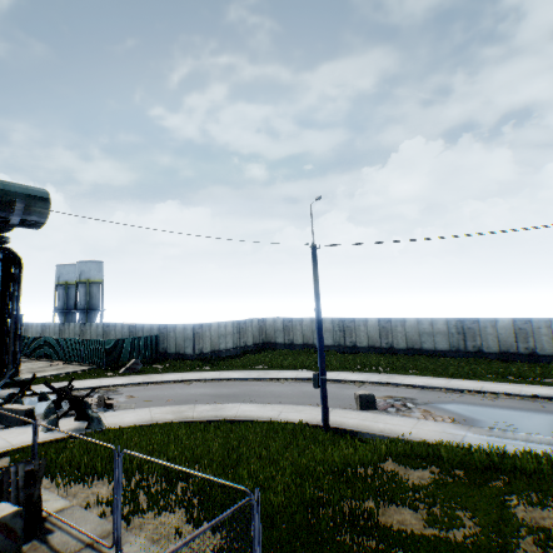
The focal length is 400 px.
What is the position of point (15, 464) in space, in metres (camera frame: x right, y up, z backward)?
(-6.91, -4.92, -10.41)

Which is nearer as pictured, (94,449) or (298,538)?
(298,538)

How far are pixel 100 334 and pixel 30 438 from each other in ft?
104

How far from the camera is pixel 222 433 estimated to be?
1656cm

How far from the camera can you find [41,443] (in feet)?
51.5

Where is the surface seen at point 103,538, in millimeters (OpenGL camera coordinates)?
(-4092, -6016, -9630)

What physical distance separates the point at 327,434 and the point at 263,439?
2798 millimetres

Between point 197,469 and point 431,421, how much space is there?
35.6 ft

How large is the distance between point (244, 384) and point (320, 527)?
18849mm

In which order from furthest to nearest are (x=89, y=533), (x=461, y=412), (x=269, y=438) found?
1. (x=461, y=412)
2. (x=269, y=438)
3. (x=89, y=533)

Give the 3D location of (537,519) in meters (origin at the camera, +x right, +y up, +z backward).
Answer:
(5.42, -5.08, -9.99)

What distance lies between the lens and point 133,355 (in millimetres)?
38220

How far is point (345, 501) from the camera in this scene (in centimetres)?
1143

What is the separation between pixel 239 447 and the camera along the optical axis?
15572 mm

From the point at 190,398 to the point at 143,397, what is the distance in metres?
3.06

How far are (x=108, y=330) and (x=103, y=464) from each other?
3502 centimetres

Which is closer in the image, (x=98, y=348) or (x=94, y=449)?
(x=94, y=449)

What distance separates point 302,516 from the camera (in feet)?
33.6

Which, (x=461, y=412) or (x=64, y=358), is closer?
(x=461, y=412)

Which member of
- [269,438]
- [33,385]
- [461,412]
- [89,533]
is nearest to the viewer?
[89,533]

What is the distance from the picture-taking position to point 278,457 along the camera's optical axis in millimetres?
13865

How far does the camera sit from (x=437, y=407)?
73.4 ft

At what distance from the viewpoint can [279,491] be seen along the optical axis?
10966 millimetres
